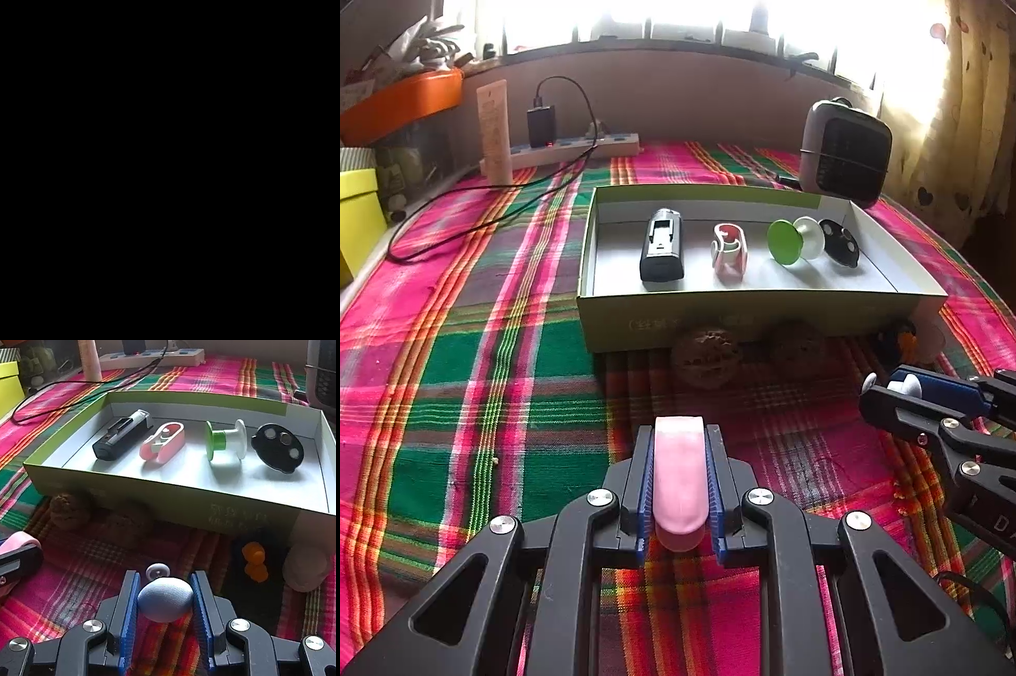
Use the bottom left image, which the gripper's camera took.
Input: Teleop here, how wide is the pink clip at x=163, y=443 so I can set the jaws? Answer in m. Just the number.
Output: 0.026
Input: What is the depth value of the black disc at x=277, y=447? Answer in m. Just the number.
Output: 0.180
